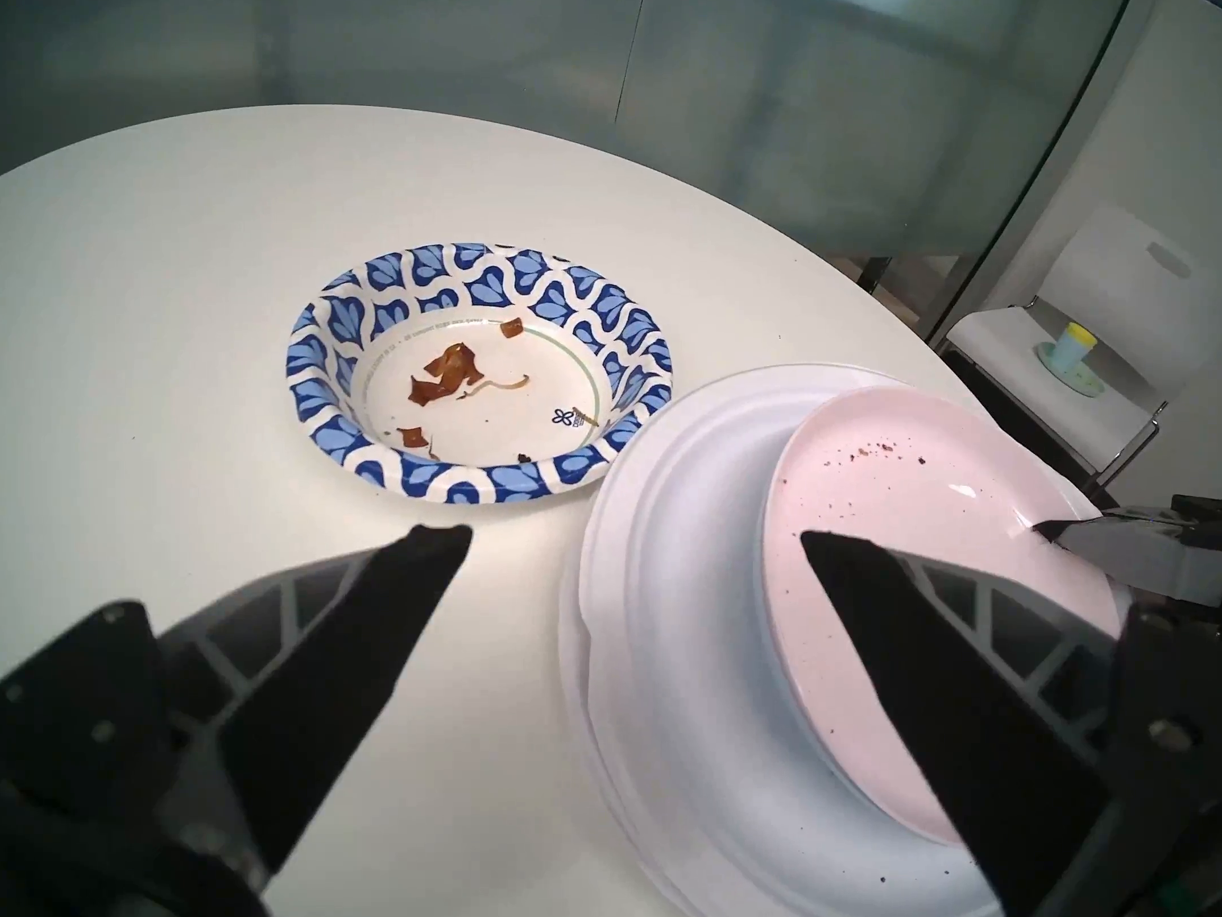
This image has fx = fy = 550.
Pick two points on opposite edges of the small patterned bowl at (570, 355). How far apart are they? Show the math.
Physical size ≈ 17.4 cm
Edges: (286, 373), (671, 373)
Size in pixels = 671 − 286 = 385 px
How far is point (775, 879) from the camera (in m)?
0.15
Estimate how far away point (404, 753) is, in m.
0.17
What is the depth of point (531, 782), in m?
0.17
